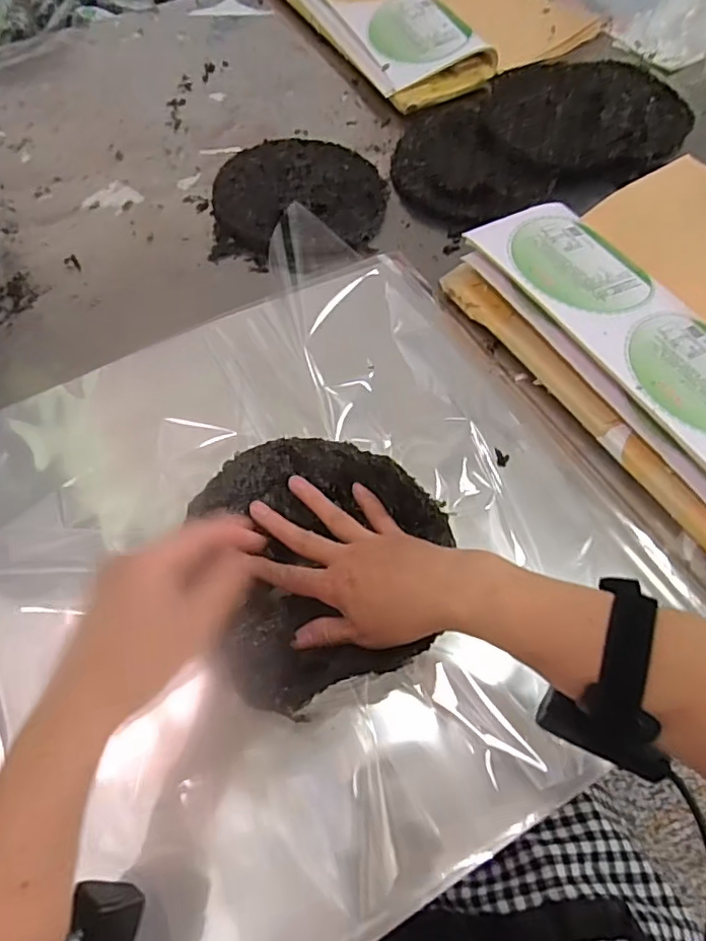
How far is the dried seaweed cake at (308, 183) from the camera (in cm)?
70.2
